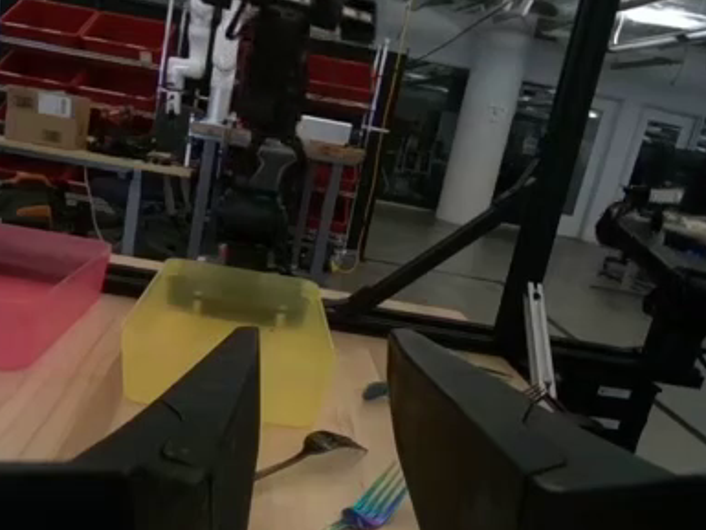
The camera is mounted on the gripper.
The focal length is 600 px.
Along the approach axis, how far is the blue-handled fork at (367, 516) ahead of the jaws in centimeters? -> 22.6 centimetres
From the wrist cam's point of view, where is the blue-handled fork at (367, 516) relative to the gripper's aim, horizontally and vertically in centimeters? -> right 4.6 centimetres, then down 25.1 centimetres
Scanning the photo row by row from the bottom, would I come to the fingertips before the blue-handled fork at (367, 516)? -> no
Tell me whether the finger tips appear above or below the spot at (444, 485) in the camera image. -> above
